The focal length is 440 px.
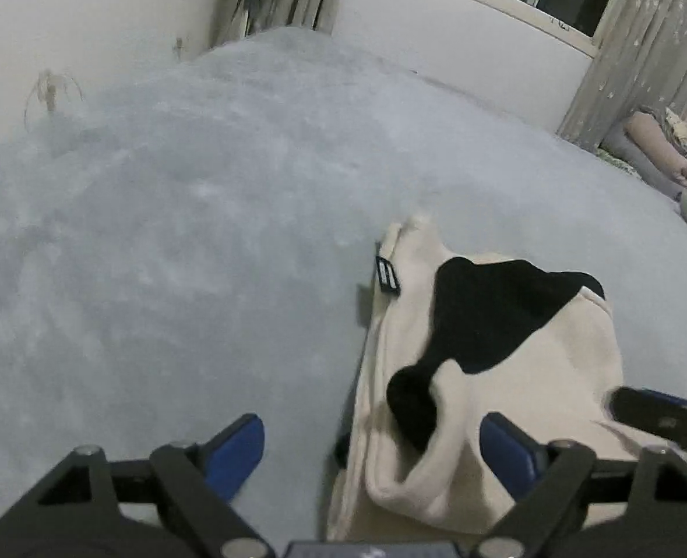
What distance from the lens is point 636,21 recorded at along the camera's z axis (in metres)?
1.642

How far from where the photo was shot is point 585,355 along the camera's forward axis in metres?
0.232

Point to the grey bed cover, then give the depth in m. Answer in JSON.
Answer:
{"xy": [158, 268], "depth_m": 0.235}

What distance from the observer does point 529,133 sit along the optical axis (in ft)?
3.412

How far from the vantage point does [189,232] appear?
270 mm

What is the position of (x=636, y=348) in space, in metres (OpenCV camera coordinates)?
(0.277, 0.060, 0.340)

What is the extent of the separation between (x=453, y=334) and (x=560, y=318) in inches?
3.44

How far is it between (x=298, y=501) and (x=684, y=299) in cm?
63.5

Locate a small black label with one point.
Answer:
[387,276]

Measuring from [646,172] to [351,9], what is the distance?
1.728 meters

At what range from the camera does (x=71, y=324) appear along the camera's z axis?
0.183m

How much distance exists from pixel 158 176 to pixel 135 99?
0.626 ft

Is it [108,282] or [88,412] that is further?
[108,282]

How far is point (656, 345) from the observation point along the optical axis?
358mm

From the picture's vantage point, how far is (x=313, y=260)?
29.0cm

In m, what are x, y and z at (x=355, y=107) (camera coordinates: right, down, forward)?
(0.015, -0.276, 0.659)

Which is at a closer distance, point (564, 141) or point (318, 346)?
point (318, 346)

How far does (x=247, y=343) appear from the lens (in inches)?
8.49

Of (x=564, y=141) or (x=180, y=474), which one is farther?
(x=564, y=141)
